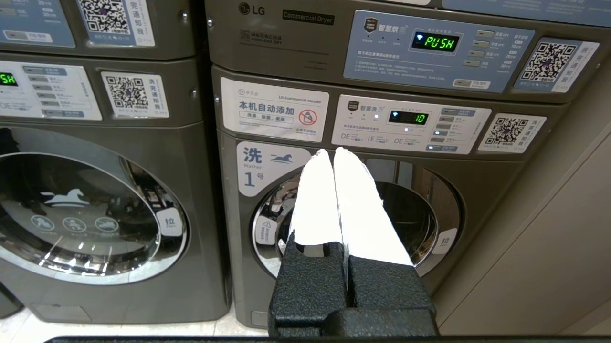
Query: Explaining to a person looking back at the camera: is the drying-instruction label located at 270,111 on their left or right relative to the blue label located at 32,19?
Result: left
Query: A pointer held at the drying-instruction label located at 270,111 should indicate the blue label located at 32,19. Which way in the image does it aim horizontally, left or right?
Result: left
